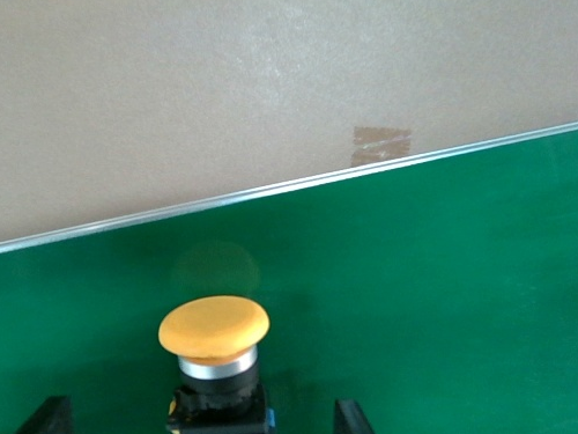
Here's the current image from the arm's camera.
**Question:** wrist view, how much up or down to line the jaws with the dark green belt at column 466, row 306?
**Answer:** up by 3.6 centimetres

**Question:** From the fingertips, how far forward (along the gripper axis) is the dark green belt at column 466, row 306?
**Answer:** approx. 1.2 centimetres

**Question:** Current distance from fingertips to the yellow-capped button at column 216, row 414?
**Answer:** approx. 1.1 centimetres

